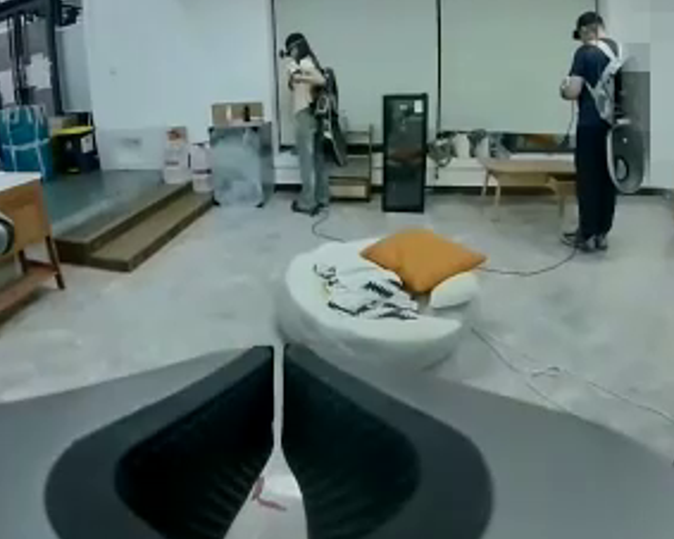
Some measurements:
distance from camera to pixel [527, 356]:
163.0 centimetres.
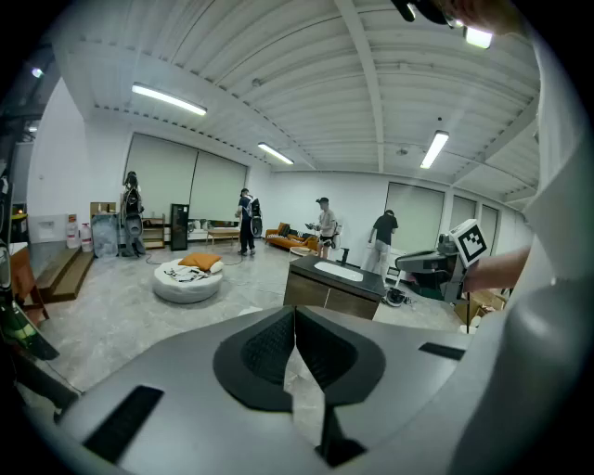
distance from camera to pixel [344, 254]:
138.3 centimetres.
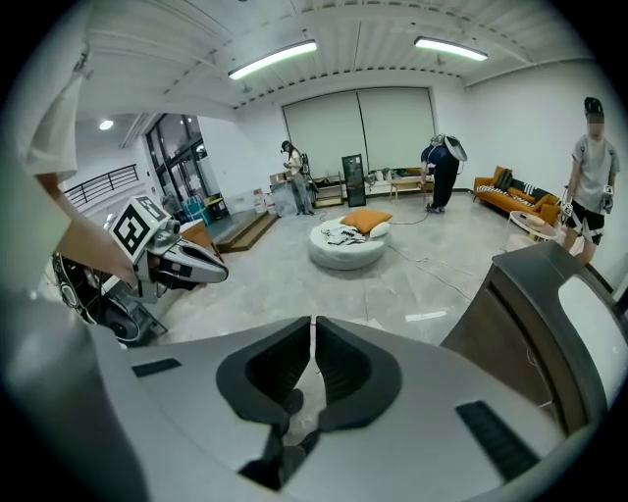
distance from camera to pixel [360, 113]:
263.5 centimetres.
